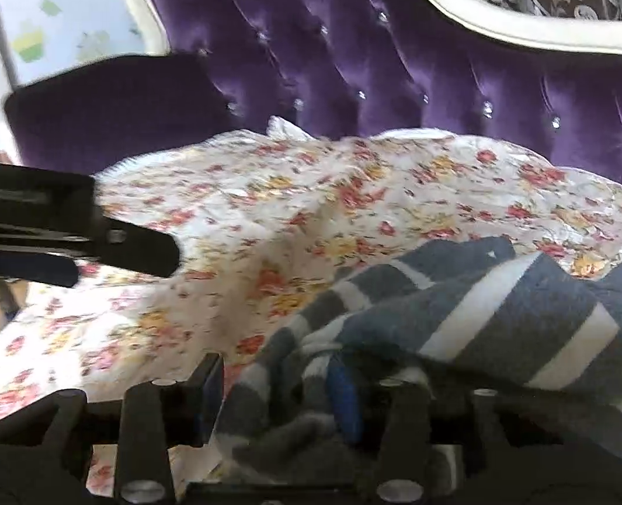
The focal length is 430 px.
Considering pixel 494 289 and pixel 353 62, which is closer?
pixel 494 289

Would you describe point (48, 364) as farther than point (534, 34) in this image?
No

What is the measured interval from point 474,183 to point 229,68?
0.44 meters

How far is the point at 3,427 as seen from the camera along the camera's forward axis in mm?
61

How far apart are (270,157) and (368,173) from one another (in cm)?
15.5

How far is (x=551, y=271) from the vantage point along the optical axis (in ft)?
0.49

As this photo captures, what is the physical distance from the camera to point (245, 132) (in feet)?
2.19

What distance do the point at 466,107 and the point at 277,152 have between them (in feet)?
0.84

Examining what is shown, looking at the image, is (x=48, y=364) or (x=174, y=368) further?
(x=48, y=364)

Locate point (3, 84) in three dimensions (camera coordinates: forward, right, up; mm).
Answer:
(644, -582, 333)

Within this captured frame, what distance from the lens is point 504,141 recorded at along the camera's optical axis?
468 mm

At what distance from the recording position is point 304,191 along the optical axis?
44.4 cm

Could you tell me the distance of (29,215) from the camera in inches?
4.36

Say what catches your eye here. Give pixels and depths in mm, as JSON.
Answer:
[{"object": "dark armrest", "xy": [117, 109], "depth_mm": 604}, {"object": "floral cloth", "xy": [327, 208], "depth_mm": 379}]

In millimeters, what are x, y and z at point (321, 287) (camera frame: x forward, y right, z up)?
(297, 7, -24)

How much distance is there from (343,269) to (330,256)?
0.078ft

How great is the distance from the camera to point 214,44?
0.64 m

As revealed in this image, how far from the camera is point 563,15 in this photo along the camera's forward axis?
0.40 m
